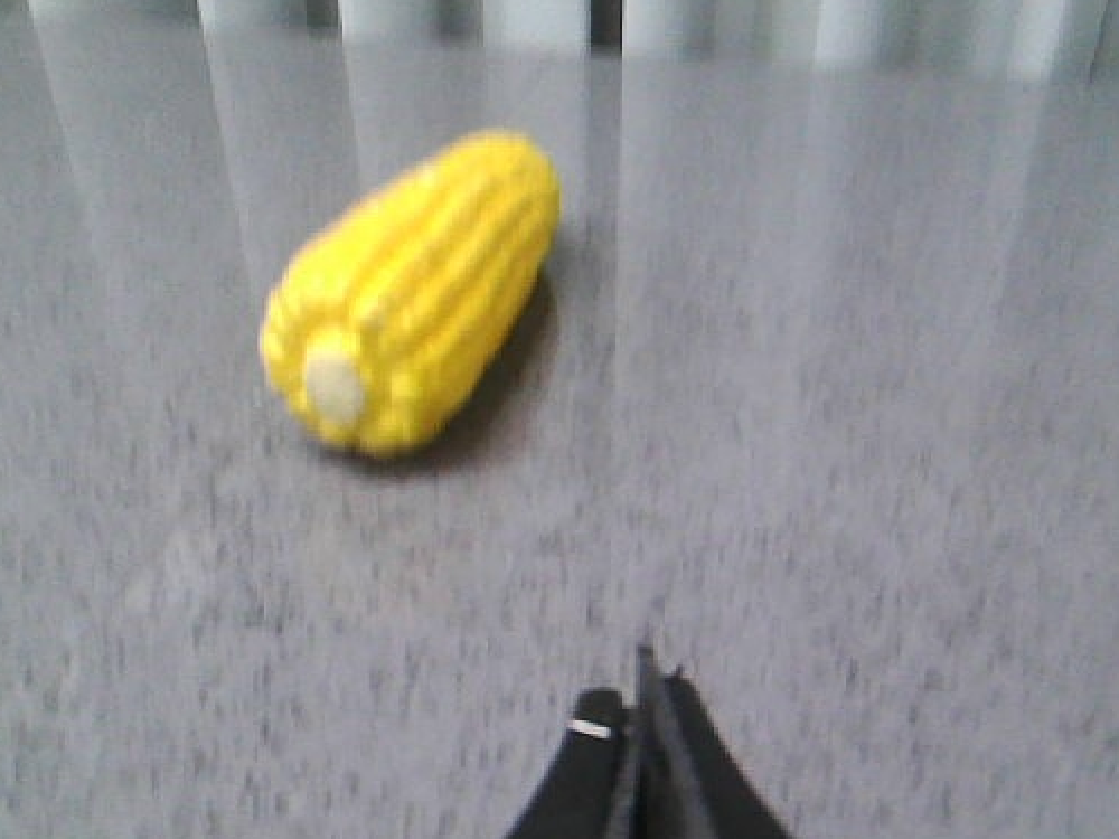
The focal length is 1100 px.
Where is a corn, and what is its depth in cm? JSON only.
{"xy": [397, 303], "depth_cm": 25.2}
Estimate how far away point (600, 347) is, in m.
0.334
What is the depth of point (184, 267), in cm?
37.5
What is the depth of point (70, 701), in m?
0.202
